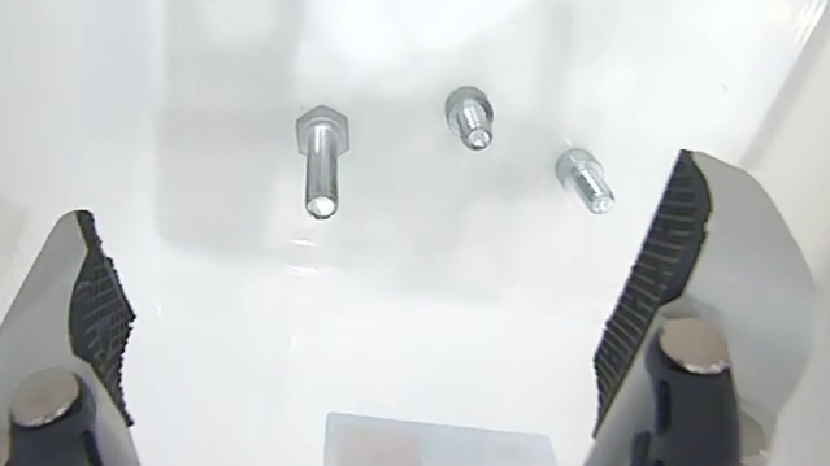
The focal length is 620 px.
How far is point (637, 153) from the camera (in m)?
0.181
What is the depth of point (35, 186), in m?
0.175
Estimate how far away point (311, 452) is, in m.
0.242
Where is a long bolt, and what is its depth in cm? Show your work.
Pixel: (321, 160)
Endpoints: (322, 107), (322, 220)
Apparent size = 220 - 107 = 113 px
Real size ≈ 3.1 cm
Depth = focal length × real size / apparent size = 620 × 3.1 / 113 = 17.0 cm
